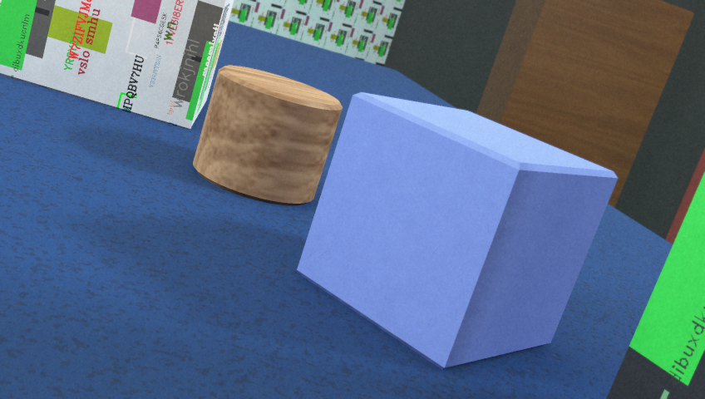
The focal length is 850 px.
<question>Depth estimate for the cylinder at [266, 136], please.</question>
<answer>~26.6 cm</answer>
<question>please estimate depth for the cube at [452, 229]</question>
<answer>~18.9 cm</answer>
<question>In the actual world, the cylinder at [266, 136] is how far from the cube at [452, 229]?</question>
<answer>~9.5 cm</answer>
